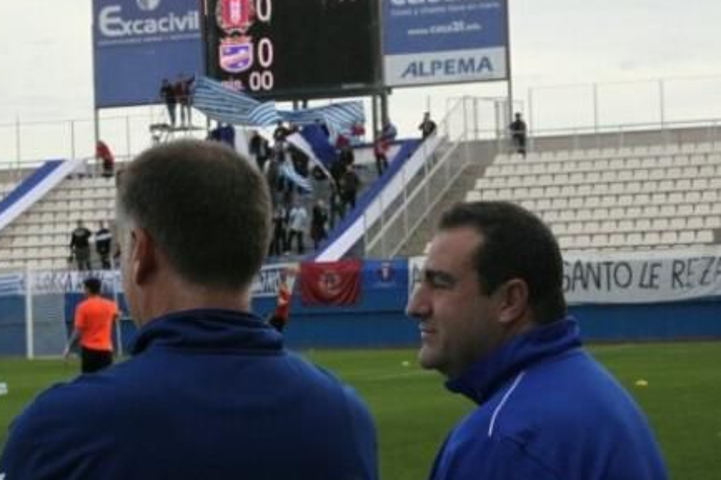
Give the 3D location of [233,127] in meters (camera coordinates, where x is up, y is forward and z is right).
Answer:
(2.83, 49.43, -3.18)

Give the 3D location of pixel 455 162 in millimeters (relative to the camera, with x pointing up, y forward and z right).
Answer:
(2106, 53210, 2583)

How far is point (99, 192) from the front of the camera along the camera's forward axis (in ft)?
182

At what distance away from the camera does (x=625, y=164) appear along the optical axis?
52.3 m

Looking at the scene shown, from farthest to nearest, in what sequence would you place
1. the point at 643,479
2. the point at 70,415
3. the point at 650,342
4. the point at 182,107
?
the point at 182,107
the point at 650,342
the point at 643,479
the point at 70,415

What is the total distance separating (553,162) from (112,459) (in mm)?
50483

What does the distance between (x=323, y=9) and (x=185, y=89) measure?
13.9 feet

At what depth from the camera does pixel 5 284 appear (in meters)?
46.5

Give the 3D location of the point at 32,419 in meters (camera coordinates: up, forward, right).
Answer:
(-0.25, 2.79, -0.47)

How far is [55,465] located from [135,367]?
0.60 ft

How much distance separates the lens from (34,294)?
46381 mm

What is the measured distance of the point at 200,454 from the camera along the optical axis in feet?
9.23

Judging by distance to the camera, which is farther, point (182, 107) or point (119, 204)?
point (182, 107)

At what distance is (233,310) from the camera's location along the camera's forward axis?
2953mm

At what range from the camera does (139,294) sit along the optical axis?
3.01m

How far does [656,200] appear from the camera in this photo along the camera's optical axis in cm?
4963

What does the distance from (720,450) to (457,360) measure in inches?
513

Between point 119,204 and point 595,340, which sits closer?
point 119,204

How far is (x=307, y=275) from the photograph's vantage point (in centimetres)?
4633

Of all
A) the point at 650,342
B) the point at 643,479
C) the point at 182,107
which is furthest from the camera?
the point at 182,107

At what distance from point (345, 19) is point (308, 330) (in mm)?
8735

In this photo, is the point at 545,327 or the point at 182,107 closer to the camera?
the point at 545,327

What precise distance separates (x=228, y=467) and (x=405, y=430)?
53.4 ft
